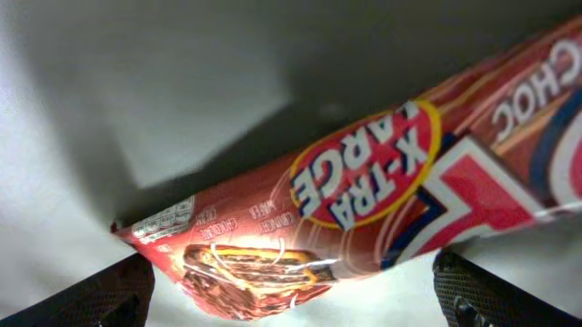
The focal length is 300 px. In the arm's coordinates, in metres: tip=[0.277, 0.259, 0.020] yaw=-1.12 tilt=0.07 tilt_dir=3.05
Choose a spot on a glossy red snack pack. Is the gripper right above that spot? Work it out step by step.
Glossy red snack pack: at (365, 190)
Where the gripper would land: (290, 268)
Gap right in the image ≈ 0.017 m
Gap up in the image ≈ 0.038 m
Image right, in the arm's axes = (cos(yaw), sin(yaw)) = (cos(-1.12), sin(-1.12)) = (0.436, -0.900)
Image up, in the arm's axes = (-sin(yaw), cos(yaw)) = (0.900, 0.436)
Move = gap right * image right + gap up * image up = 0.017 * (0.436, -0.900) + 0.038 * (0.900, 0.436) = (0.042, 0.001) m
New position = tip + move = (0.277, 0.259) + (0.042, 0.001) = (0.319, 0.260) m
Length of the move = sqrt(0.042^2 + 0.001^2) = 0.042 m
Lined up (within 0.02 m)? 0.042 >= 0.02, so no
